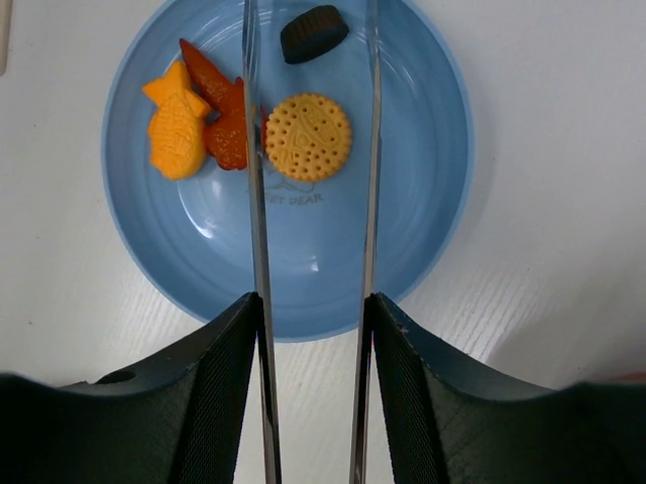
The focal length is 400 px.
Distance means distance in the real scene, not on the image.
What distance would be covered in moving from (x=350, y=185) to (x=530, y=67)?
0.370 ft

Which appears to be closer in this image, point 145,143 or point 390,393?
point 390,393

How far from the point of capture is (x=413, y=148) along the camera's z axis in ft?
0.705

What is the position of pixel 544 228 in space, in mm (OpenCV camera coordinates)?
(120, -9, 213)

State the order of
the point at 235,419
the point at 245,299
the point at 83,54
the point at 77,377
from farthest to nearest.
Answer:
the point at 77,377 → the point at 83,54 → the point at 245,299 → the point at 235,419

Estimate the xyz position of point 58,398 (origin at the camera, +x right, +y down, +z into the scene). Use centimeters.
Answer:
(-2.7, 1.6, 4.0)

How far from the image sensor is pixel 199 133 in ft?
0.714

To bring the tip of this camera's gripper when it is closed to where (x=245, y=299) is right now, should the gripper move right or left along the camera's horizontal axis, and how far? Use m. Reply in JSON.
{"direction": "left", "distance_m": 0.022}

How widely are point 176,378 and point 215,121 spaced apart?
180 millimetres

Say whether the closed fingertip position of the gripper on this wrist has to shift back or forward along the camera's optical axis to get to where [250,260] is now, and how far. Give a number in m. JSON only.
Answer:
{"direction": "forward", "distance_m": 0.085}

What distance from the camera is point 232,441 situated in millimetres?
105

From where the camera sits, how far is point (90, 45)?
0.792ft

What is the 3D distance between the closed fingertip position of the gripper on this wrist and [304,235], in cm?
8.4

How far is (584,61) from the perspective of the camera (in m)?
0.203

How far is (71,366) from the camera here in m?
0.263

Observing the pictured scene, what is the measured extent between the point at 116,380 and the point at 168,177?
6.92 inches

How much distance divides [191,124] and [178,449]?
0.187m

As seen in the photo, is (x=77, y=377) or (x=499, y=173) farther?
(x=77, y=377)

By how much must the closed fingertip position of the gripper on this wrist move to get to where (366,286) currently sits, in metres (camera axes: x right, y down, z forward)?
(0.028, 0.003, 0.070)

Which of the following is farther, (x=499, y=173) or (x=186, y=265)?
(x=186, y=265)

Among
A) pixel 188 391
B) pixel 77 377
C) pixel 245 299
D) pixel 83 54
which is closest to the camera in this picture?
pixel 188 391

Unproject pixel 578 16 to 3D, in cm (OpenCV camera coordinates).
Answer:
(13.2, -11.8, 20.1)

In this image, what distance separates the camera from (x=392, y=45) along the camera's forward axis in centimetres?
20.8

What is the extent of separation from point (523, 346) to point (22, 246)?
0.319m

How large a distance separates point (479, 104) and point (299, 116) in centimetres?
9.8

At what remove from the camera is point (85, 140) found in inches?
9.73

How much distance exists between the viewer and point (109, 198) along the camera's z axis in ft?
0.716
